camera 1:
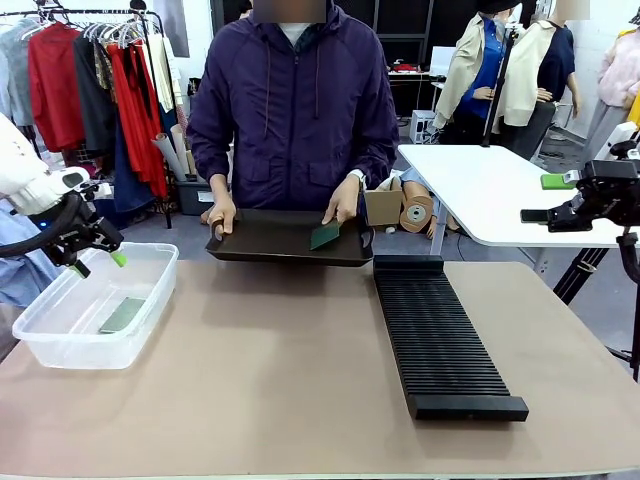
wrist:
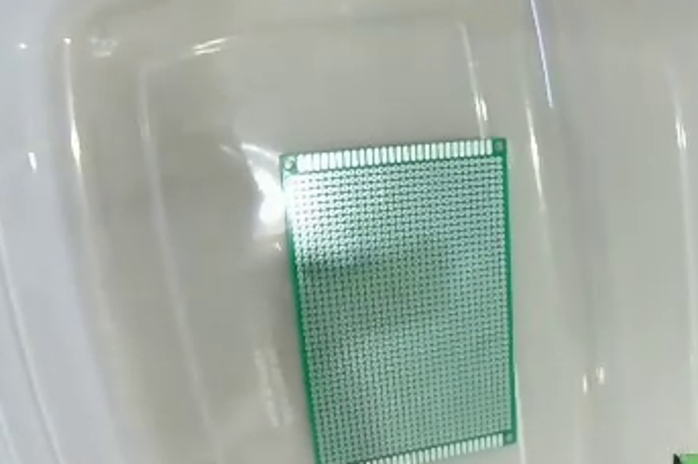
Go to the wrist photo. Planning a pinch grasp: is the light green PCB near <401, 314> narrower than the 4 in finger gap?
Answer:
Yes.
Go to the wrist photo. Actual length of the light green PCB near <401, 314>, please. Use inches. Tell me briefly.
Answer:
Around 4.8 in, longest side.
